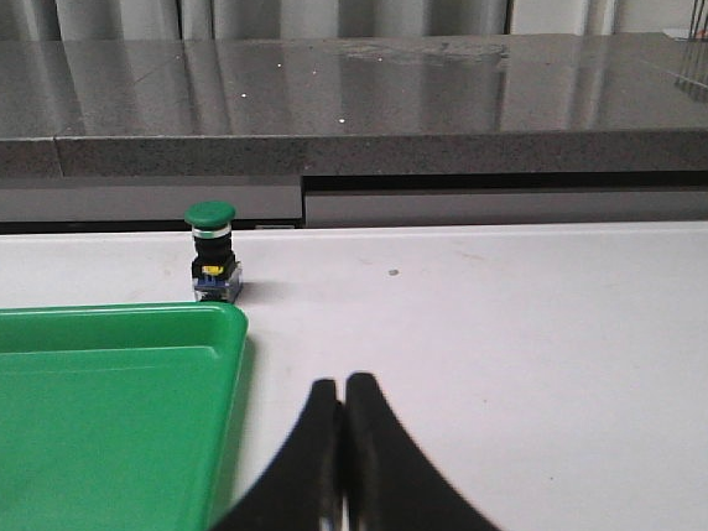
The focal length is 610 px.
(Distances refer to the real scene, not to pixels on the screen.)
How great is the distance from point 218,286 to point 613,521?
0.304 meters

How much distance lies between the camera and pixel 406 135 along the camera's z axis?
0.560 m

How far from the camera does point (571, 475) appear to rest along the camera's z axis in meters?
0.333

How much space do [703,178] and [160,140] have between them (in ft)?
1.715

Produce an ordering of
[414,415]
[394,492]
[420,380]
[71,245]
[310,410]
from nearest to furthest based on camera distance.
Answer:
[394,492] → [310,410] → [414,415] → [420,380] → [71,245]

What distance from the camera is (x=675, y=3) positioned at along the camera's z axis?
1.110 meters

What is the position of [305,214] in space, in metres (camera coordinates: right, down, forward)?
(-0.050, -0.052, 0.616)

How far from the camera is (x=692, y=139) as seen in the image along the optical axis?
56.7 cm

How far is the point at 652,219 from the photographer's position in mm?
625

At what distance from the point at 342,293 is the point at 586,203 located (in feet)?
0.917

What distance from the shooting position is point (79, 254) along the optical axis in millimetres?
563

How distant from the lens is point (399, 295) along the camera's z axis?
0.498m

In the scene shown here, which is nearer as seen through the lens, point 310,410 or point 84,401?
point 310,410

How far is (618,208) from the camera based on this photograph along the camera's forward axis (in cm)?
61.8

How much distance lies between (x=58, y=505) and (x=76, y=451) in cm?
3.8

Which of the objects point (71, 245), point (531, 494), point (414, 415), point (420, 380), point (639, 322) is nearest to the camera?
point (531, 494)

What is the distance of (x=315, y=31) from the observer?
1.141m

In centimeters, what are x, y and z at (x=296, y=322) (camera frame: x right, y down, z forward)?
(-4.4, 4.3, 46.3)

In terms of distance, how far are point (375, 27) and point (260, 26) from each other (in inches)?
8.70

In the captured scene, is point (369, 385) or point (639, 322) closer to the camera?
point (369, 385)

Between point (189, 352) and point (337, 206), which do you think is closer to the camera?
point (189, 352)

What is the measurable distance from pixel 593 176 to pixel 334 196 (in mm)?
257

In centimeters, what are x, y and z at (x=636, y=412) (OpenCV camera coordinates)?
(17.0, 8.9, 37.6)
